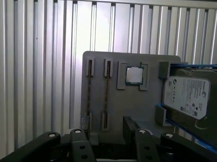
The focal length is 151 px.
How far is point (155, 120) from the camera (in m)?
0.322
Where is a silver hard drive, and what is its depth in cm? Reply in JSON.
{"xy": [189, 98], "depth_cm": 23.4}
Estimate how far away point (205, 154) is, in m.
0.085
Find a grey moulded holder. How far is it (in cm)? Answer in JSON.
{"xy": [126, 105], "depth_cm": 31.6}
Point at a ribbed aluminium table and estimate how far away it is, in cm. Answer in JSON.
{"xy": [23, 64], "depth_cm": 31.0}
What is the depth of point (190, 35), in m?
0.316
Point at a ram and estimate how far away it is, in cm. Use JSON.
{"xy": [105, 98], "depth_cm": 31.0}
